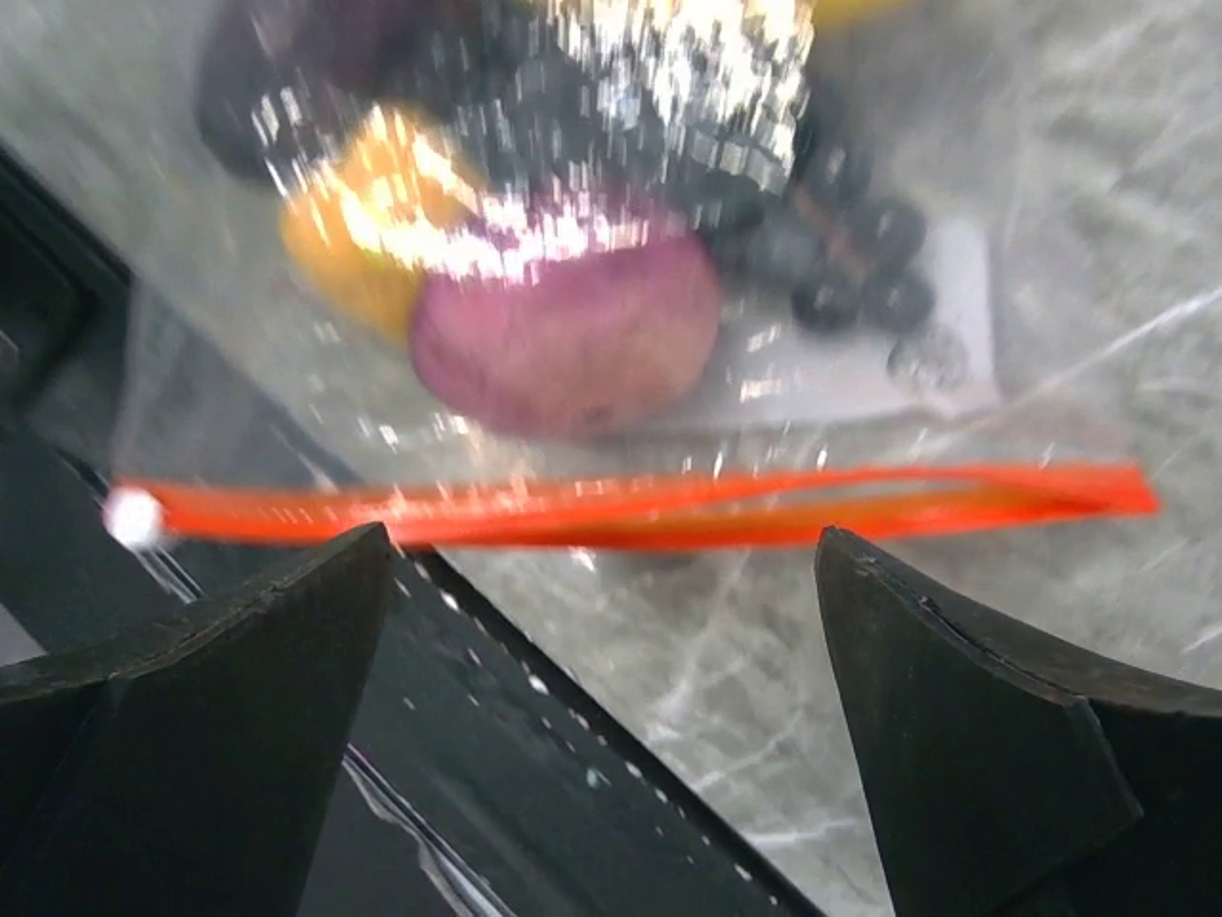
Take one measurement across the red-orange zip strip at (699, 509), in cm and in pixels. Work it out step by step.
Physical size ≈ 26.4 cm
Opposite edges: (163, 519), (1158, 501)
Size in pixels = √((1158 − 163)² + (519 − 501)²) = 995 px
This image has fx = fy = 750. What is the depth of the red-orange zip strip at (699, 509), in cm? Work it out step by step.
Depth = focal length × physical size / size in pixels = 750 × 26.4 / 995 = 19.9 cm
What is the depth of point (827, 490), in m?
0.216
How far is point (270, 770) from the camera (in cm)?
10.2
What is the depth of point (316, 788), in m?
0.116
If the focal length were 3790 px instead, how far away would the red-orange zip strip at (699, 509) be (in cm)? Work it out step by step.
Depth = focal length × physical size / size in pixels = 3790 × 26.4 / 995 = 100.6 cm
